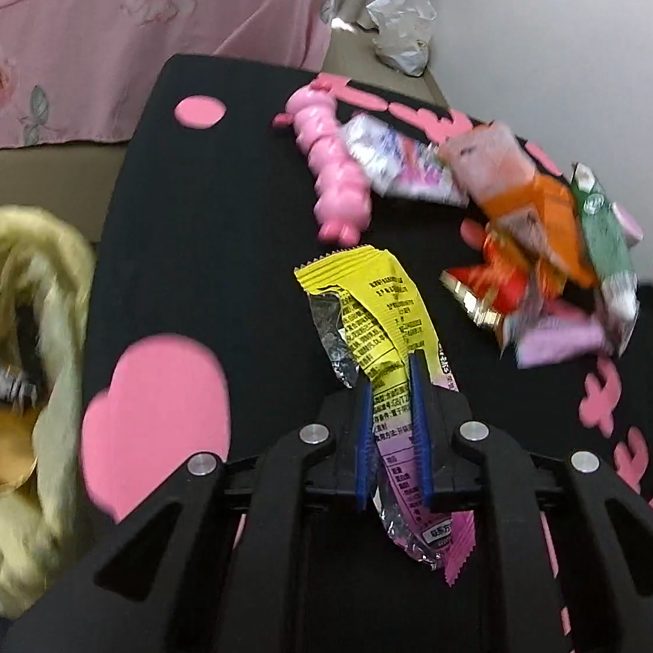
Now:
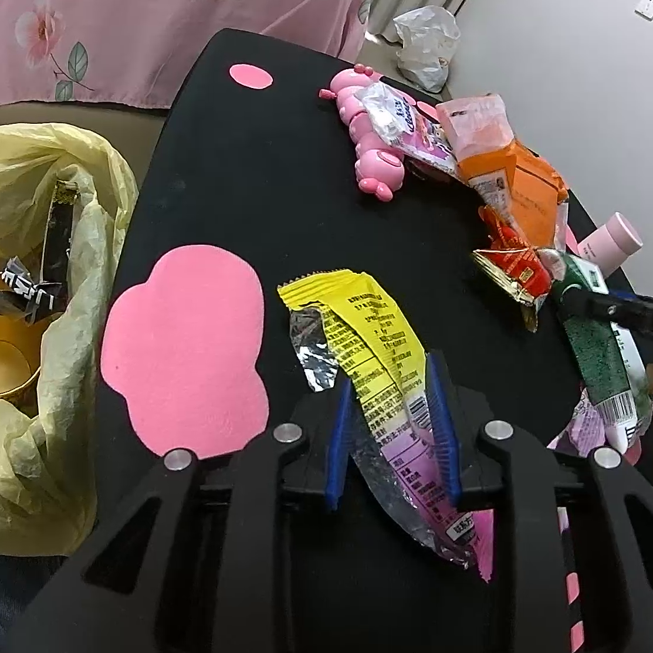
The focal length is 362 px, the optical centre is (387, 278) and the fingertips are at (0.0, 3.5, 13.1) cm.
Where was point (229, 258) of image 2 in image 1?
[188, 345]
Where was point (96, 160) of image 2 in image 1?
[47, 246]
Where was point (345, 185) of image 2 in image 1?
[307, 228]
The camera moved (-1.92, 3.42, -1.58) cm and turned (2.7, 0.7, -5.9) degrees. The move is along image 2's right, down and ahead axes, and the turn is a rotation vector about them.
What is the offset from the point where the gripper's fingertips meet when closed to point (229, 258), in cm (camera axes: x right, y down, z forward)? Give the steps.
Match in image 1: (188, 345)
Lens distortion: too large to triangulate
Estimated depth ≈ 14.6 cm
Right of the camera ≈ -6.9 cm
Down from the camera ≈ -0.9 cm
From the fingertips = (right, down, depth) - fingertips = (-6.9, -0.9, 14.6) - (0.0, 3.5, 13.1) = (-6.9, -4.4, 1.5) cm
Would the fingertips close on that exact spot? no
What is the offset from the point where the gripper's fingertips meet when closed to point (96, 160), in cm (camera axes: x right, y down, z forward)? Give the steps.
Match in image 1: (47, 246)
Lens distortion: too large to triangulate
Estimated depth ≈ 14.5 cm
Right of the camera ≈ -16.3 cm
Down from the camera ≈ -6.6 cm
From the fingertips = (right, down, depth) - fingertips = (-16.3, -6.6, 14.5) - (0.0, 3.5, 13.1) = (-16.3, -10.1, 1.4) cm
Would the fingertips close on that exact spot? no
